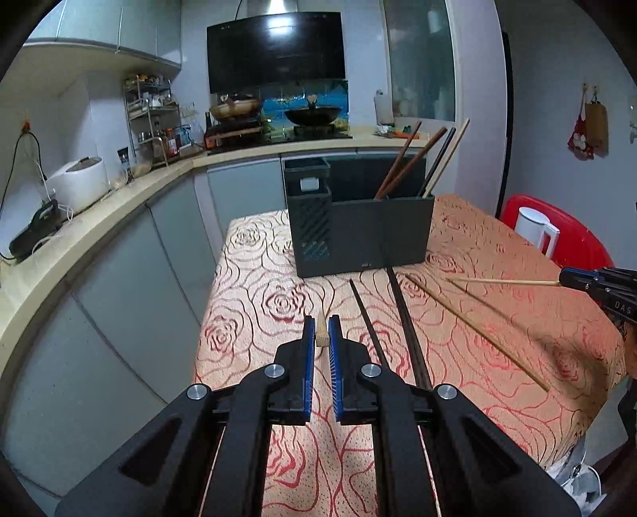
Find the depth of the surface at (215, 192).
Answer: Roughly 111.7 cm.
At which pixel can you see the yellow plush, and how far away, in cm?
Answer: This image doesn't seem to have a yellow plush in it.
